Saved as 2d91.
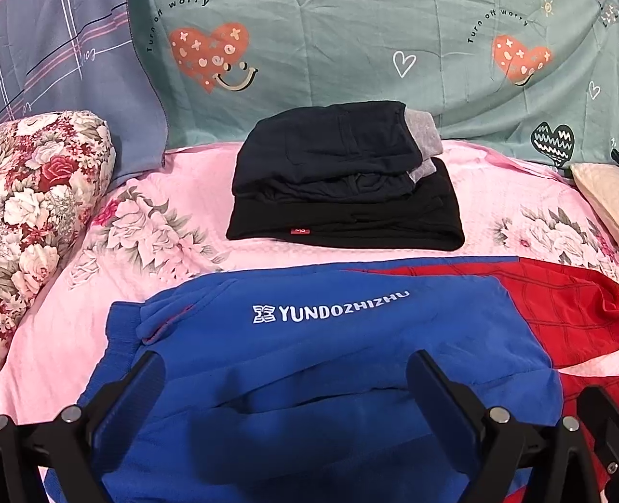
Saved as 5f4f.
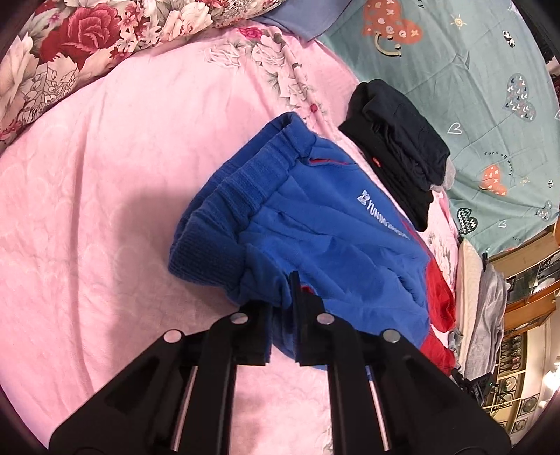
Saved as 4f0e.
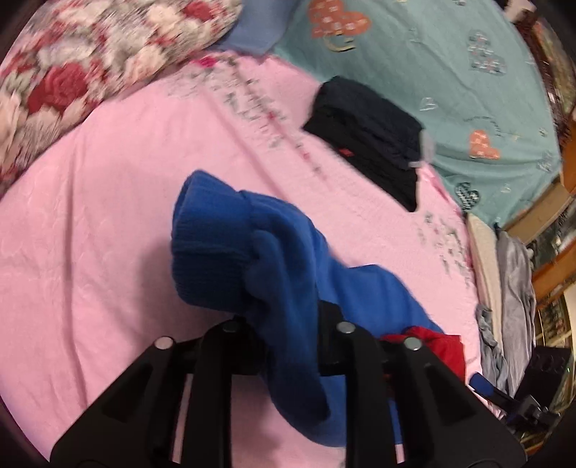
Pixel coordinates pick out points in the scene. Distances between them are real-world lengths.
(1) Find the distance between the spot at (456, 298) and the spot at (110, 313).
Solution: About 22.3 in
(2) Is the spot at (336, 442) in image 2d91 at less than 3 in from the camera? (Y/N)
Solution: N
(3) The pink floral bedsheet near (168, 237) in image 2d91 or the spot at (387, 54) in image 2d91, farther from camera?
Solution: The spot at (387, 54) in image 2d91
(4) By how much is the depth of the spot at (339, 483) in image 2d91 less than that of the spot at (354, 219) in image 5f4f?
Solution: 2.5 in
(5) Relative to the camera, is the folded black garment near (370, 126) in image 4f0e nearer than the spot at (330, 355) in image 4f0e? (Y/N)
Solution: N
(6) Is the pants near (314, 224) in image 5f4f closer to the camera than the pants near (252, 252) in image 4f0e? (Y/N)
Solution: N
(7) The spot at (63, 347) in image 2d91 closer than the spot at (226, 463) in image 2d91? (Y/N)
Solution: N
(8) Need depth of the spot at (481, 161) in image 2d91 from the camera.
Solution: About 18.1 in
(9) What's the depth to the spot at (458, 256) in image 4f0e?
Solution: About 18.9 in
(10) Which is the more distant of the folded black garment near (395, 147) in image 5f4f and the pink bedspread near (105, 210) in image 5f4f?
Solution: The folded black garment
